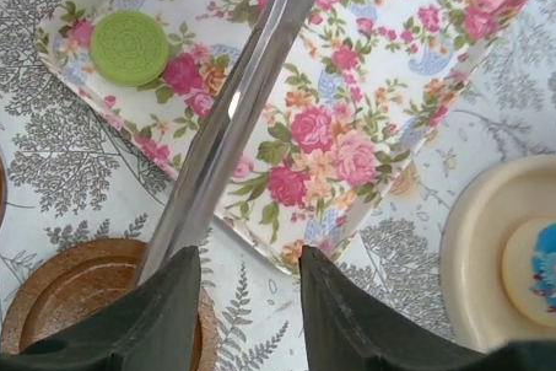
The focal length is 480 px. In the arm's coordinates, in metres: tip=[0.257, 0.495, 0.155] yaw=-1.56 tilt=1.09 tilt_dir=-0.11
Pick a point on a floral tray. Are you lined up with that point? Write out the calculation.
Floral tray: at (398, 30)
Spot straight below the gripper: (200, 275)
Gap right in the picture ≈ 0.131 m
Gap up in the picture ≈ 0.168 m
Picture right, in the arm's axes = (cos(yaw), sin(yaw)) = (cos(-1.56), sin(-1.56)) = (0.011, -1.000)
Picture up, in the arm's axes = (-sin(yaw), cos(yaw)) = (1.000, 0.011)
Move = gap right × picture right + gap up × picture up = 0.131 × (0.011, -1.000) + 0.168 × (1.000, 0.011) = (0.169, -0.129) m
Target = tip + move = (0.257, 0.495) + (0.169, -0.129) = (0.426, 0.366) m
Distance to move = √(0.169² + (-0.129)²) = 0.213 m
Lined up (within 0.02 m)? 0.213 ≥ 0.02, so no
